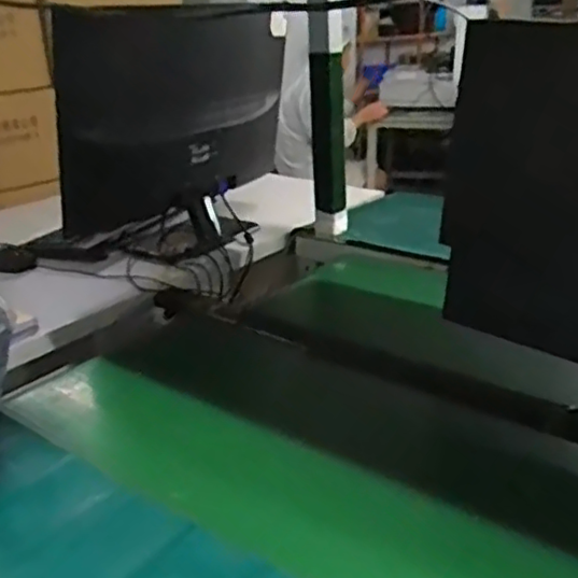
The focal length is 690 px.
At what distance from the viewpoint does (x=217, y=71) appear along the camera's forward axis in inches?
42.24

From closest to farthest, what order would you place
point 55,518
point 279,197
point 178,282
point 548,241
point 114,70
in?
point 55,518 < point 548,241 < point 114,70 < point 178,282 < point 279,197

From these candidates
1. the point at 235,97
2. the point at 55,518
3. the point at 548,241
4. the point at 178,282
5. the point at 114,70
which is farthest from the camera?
the point at 235,97

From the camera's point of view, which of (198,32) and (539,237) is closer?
(539,237)

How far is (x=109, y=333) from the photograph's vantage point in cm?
95.9

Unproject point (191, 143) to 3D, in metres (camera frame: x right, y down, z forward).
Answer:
(-0.159, -0.235, 1.120)

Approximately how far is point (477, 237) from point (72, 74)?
56.1 centimetres

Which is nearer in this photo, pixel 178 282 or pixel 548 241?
pixel 548 241

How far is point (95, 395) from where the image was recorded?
751 mm

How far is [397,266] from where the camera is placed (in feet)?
3.79

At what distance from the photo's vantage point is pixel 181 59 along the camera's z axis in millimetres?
1015

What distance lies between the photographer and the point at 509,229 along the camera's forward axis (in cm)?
73.1

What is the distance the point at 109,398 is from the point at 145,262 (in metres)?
0.38

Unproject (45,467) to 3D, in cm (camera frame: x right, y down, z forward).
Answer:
(-21.4, 15.7, 60.4)

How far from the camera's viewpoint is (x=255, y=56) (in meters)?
1.17

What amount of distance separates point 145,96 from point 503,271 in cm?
57.4

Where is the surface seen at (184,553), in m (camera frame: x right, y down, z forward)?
(-0.077, 0.196, 0.509)

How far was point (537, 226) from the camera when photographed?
0.72 meters

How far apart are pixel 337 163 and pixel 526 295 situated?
1.772ft

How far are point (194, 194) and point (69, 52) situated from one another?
0.36m

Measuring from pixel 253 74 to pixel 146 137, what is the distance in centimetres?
24.3

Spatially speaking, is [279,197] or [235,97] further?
[279,197]

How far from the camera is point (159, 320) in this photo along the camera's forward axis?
1.01 m
